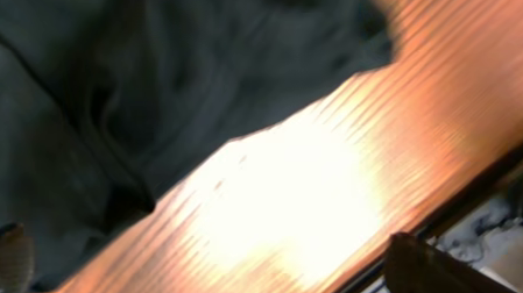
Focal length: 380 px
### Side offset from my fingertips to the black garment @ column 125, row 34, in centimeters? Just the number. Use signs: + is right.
-5.7

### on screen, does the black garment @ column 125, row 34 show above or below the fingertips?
above

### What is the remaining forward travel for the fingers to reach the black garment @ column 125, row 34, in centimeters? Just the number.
17.8

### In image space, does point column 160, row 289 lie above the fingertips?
no

